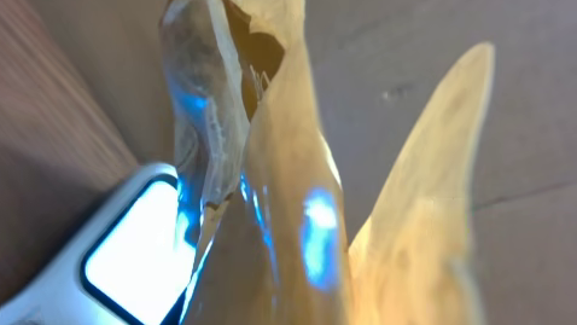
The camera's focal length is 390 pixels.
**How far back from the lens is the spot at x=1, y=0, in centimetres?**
About 29.7 centimetres from the camera.

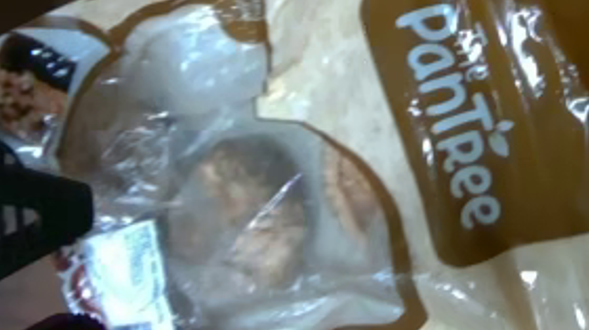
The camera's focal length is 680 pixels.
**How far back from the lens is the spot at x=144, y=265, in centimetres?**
About 24.0 centimetres from the camera.

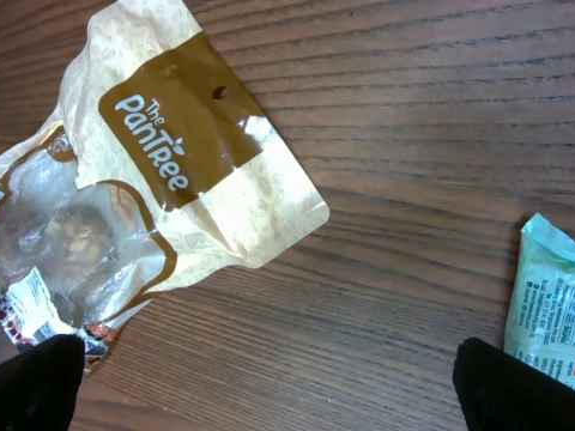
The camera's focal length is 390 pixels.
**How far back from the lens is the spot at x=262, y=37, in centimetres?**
About 18.1 centimetres from the camera.

